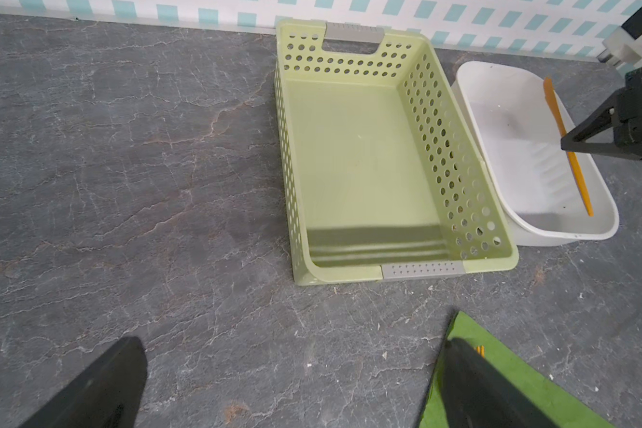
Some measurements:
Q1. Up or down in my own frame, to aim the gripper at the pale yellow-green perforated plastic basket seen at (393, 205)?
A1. In the gripper's frame, the vertical direction toward the pale yellow-green perforated plastic basket seen at (393, 205) is down.

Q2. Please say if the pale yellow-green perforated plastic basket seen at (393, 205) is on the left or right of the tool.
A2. Right for the pale yellow-green perforated plastic basket seen at (393, 205).

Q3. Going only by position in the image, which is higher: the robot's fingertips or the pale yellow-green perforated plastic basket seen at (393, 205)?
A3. The pale yellow-green perforated plastic basket seen at (393, 205) is higher in the image.

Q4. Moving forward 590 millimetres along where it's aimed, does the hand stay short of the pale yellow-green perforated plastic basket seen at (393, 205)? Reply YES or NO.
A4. NO.

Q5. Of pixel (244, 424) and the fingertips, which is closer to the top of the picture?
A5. The fingertips are nearer the top of the picture than pixel (244, 424).

